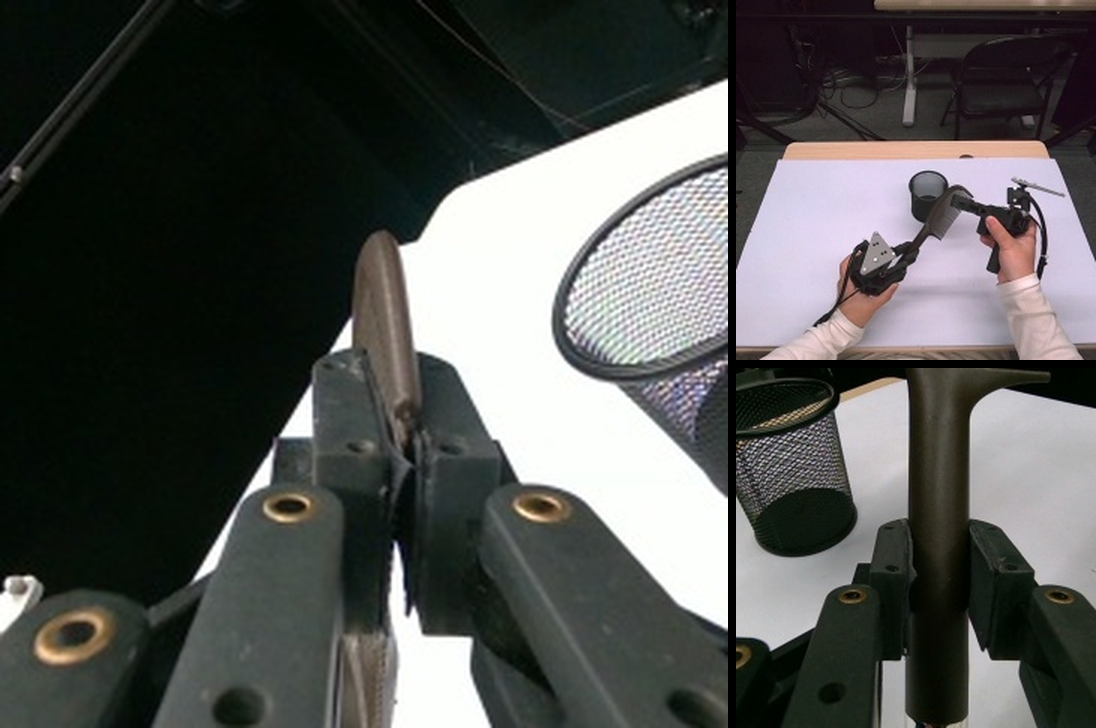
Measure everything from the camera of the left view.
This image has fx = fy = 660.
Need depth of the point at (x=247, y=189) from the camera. 53.9 inches
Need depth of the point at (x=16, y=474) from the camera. 45.1 inches
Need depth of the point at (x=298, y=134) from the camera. 56.8 inches
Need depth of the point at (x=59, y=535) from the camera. 46.9 inches
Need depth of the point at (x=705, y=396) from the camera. 7.9 inches
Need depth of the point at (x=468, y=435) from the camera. 3.3 inches
